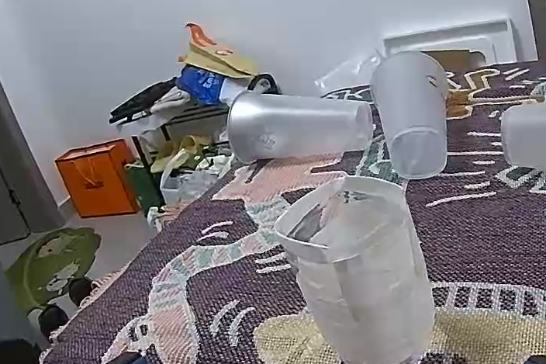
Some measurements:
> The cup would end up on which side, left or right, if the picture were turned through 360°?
right
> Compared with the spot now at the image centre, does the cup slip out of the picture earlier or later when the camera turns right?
later
